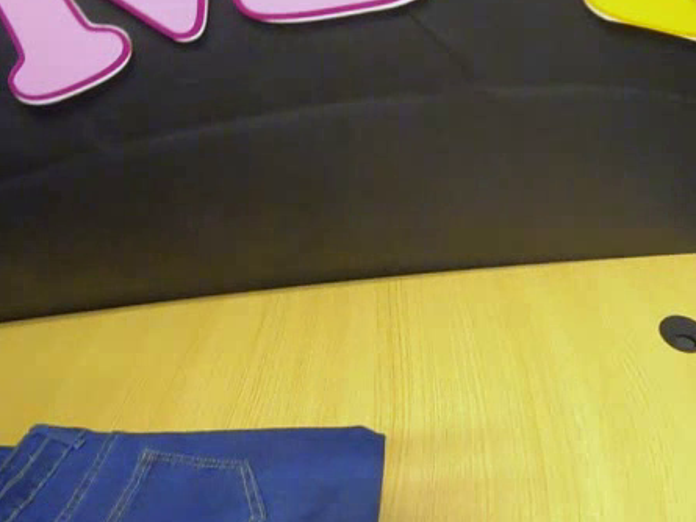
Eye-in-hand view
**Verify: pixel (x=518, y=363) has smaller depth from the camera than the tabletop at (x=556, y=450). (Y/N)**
N.

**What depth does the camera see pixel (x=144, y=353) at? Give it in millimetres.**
Roughly 510mm.

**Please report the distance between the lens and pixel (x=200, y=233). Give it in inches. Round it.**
Roughly 20in.

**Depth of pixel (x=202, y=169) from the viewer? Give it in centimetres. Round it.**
Roughly 45cm.

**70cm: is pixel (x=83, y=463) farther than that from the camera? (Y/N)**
N.

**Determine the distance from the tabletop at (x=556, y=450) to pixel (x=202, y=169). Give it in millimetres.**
Roughly 401mm.

